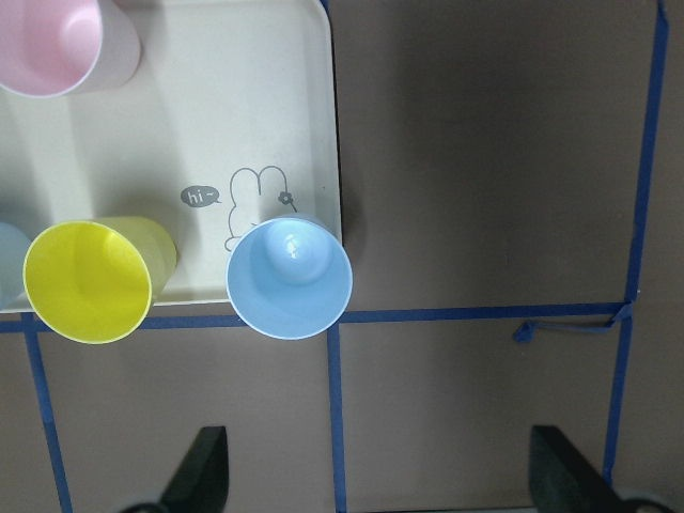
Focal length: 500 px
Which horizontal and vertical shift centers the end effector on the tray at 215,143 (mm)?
Shift 108 mm to the left and 117 mm up.
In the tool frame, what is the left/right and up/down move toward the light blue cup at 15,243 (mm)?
249 mm to the left and 46 mm up, then it's aligned.
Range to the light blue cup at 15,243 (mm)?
It's 353 mm away.
